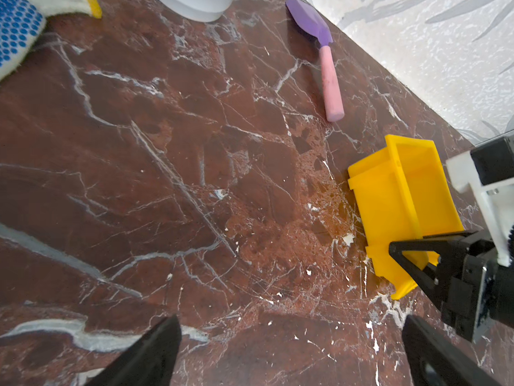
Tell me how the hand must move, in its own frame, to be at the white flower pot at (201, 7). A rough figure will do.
9 centimetres to the left, 15 centimetres up and 24 centimetres forward, relative to the hand.
